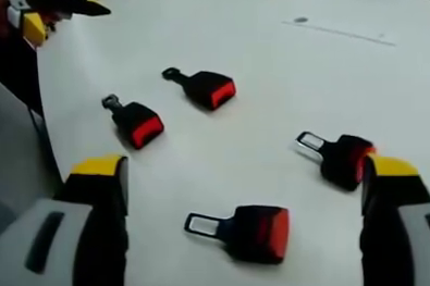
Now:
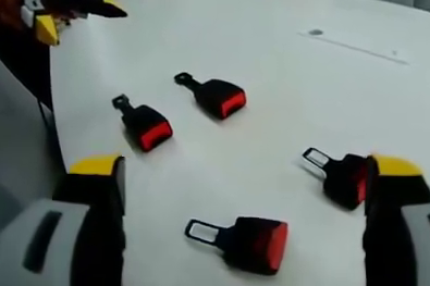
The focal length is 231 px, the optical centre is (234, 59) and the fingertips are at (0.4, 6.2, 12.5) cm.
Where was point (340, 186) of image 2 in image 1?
[337, 168]
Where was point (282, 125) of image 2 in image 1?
[273, 112]
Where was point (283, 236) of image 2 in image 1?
[285, 223]
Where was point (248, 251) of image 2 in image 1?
[251, 241]
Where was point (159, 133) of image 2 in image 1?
[150, 129]
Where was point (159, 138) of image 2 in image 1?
[151, 134]
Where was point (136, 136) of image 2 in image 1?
[127, 134]
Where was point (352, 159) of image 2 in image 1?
[347, 140]
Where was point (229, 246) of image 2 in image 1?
[230, 237]
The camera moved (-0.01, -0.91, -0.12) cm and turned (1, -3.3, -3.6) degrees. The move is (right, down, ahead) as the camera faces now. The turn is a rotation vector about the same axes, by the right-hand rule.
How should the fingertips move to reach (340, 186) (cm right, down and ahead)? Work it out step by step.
Match in image 1: (337, 168)
Lens distortion: too large to triangulate
Estimated depth ≈ 17.6 cm
Right of the camera ≈ 9.9 cm
Down from the camera ≈ 12.0 cm
Offset = (right, down, depth) - fingertips = (9.9, 12.0, 17.6) - (0.4, 6.2, 12.5) = (9.5, 5.8, 5.1) cm
Between the fingers? no
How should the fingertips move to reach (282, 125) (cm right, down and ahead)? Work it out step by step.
Match in image 1: (273, 112)
Lens distortion: small
Corrected for the turn = (273, 112) rotated by (-1, 3.3, 3.6) degrees = (283, 120)
Disparity in y = 120 - 125 = -5 px, too small to triangulate
Estimated depth ≈ 29.3 cm
Right of the camera ≈ 6.4 cm
Down from the camera ≈ 8.8 cm
Offset = (right, down, depth) - fingertips = (6.4, 8.8, 29.3) - (0.4, 6.2, 12.5) = (6.0, 2.6, 16.8) cm
Between the fingers? no
